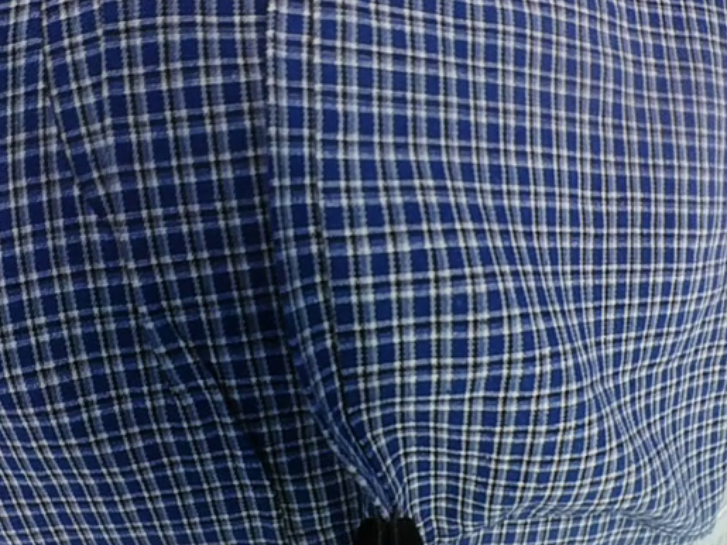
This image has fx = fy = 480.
How far is the spot at pixel 432,278 from me, looking through this camera? Roughly 9.4 cm from the viewpoint.
The spot at pixel 726,442 or the spot at pixel 547,465, which one's closer? The spot at pixel 547,465 is nearer.
What is the depth value of the spot at pixel 453,19? I'd estimate 8.8 cm.
Of the spot at pixel 227,544 and the spot at pixel 61,60, which one is farther from the camera? That would be the spot at pixel 227,544.
